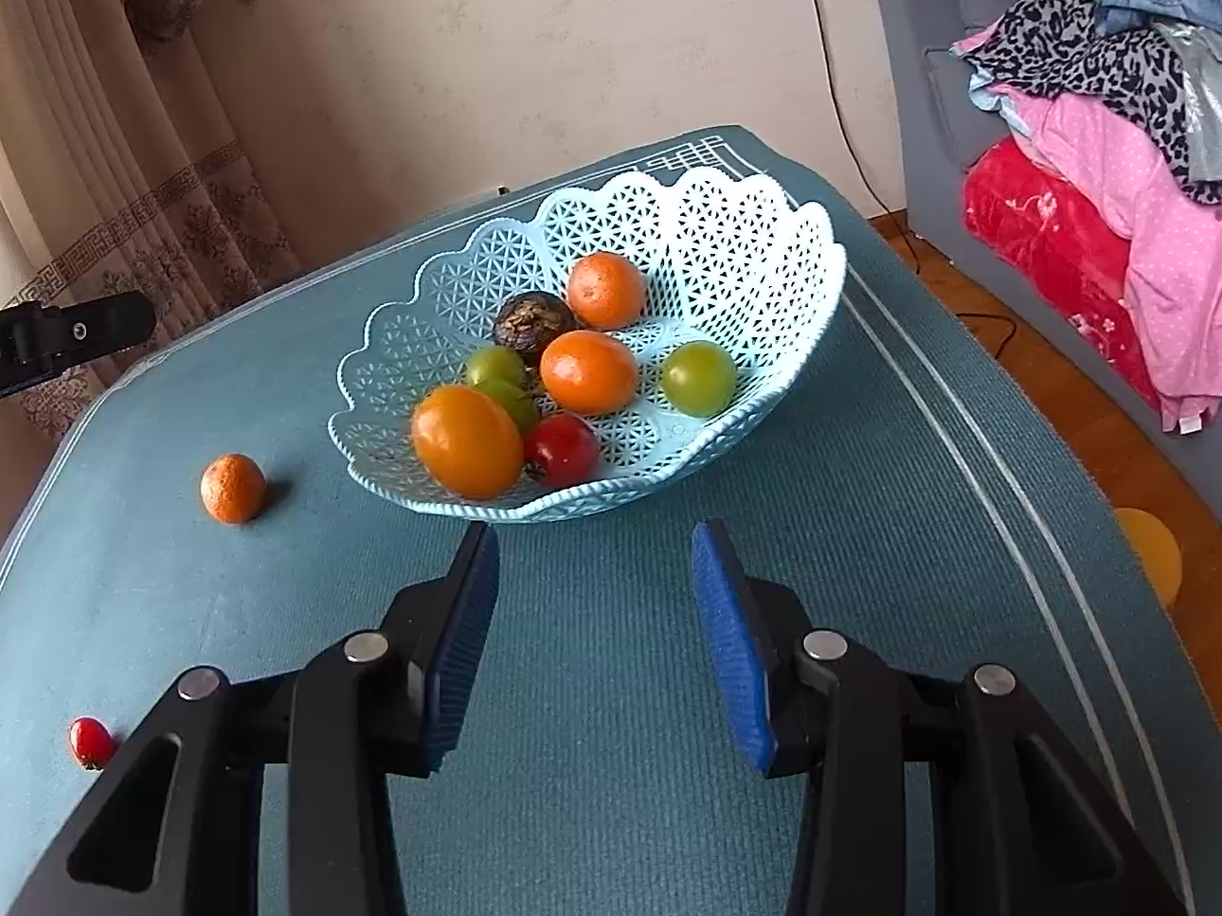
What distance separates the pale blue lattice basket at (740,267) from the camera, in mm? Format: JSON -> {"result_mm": 268}
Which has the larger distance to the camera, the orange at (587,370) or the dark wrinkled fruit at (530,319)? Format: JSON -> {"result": "dark wrinkled fruit"}
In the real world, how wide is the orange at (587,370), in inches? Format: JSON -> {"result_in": 1.6}
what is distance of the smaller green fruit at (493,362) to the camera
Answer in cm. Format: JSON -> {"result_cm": 26.3}
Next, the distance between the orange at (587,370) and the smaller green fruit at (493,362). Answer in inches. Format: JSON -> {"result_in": 2.1}
